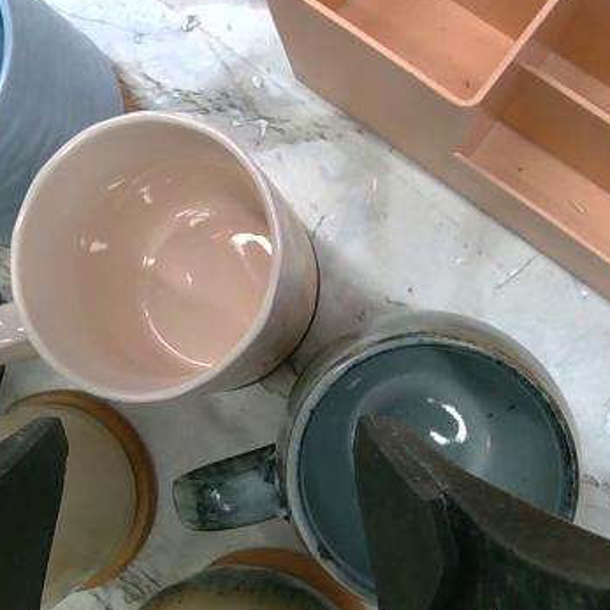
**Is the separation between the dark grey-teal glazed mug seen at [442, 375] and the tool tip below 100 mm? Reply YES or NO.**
NO

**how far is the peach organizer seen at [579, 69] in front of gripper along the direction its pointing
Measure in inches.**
around 6.4 in

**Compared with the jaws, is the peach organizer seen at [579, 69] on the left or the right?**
right

